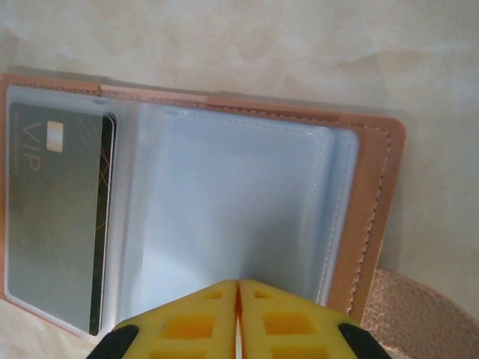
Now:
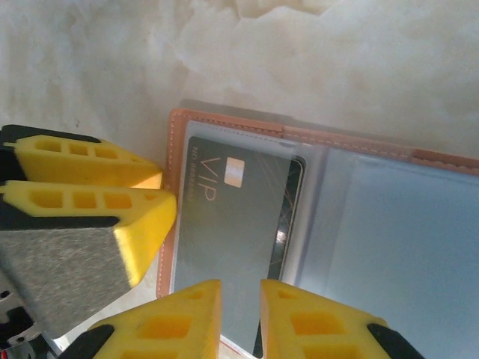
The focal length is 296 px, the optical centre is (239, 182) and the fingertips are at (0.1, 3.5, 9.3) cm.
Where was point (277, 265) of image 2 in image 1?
[101, 229]
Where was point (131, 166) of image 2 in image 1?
out of view
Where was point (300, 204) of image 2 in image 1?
[116, 162]
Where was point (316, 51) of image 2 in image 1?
[133, 10]
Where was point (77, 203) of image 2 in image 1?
out of view
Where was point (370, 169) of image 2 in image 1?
[175, 119]
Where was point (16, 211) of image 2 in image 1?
out of view
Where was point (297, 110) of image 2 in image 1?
[121, 70]
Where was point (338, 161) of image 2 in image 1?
[148, 115]
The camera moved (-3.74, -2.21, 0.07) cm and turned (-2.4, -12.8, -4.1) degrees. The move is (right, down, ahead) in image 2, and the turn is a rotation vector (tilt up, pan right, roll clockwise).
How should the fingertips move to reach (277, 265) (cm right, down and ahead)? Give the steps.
In image 1: (101, 229)
Lens distortion: small
Without the rotation = (101, 229) rotated by (2.4, 12.8, 4.1) degrees = (173, 206)
Disparity in x = 173 - 277 = -104 px
Pixels from centre = 173 - 239 = -66 px
Depth = (focal length * move right - pixels from centre * move ahead) / disparity = (296 * (-3.74) - (-66) * 0.07) / (-104) = (-1107.04 - (-4.62)) / (-104) = -1102.42 / (-104) = 10.6 cm
Right of the camera = (x - centre x) * depth / focal length = (277 - 239) * 10.6 / 296 = 1.4 cm
Down from the camera = (y - centre y) * depth / focal length = (265 - 182) * 10.6 / 296 = 3.0 cm
From the fingertips = (right, down, depth) - fingertips = (1.4, 3.0, 10.6) - (0.1, 3.5, 9.3) = (1.3, -0.5, 1.3) cm
Between the fingers? maybe
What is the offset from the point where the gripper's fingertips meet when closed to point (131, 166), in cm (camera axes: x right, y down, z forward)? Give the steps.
In image 1: out of view, so can't triangulate
Depth ≈ 13.9 cm
Right of the camera = (x - centre x) * depth / focal length = (131 - 239) * 13.9 / 296 = -5.1 cm
Down from the camera = (y - centre y) * depth / focal length = (166 - 182) * 13.9 / 296 = -0.8 cm
From the fingertips = (right, down, depth) - fingertips = (-5.1, -0.8, 13.9) - (0.1, 3.5, 9.3) = (-5.2, -4.3, 4.6) cm
Between the fingers? no
